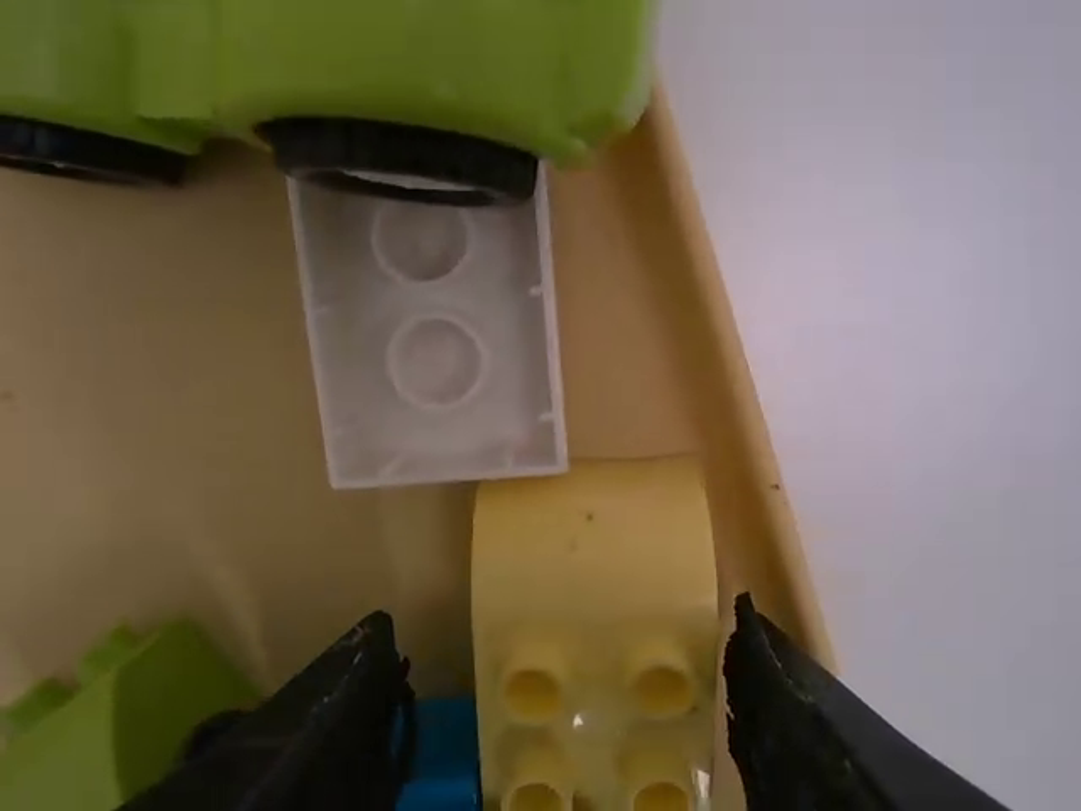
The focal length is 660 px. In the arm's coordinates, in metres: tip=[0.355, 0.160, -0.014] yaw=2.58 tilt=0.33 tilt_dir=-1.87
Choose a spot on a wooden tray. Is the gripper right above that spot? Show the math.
Wooden tray: pixel (738, 406)
Where the gripper would land: (558, 651)
Error right in the image ≈ 0.027 m
Error up in the image ≈ 0.035 m
Image right, in the arm's axes = (cos(yaw), sin(yaw)) = (cos(2.58), sin(2.58)) = (-0.846, 0.533)
Image up, in the arm's axes = (-sin(yaw), cos(yaw)) = (-0.533, -0.846)
Move = error right * image right + error up * image up = 0.027 * (-0.846, 0.533) + 0.035 * (-0.533, -0.846) = (-0.041, -0.015) m
New position = tip + move = (0.355, 0.160) + (-0.041, -0.015) = (0.314, 0.145) m
Length of the move = sqrt((-0.041)^2 + (-0.015)^2) = 0.044 m
Lined up (within 0.02 m)? 0.044 >= 0.02, so no
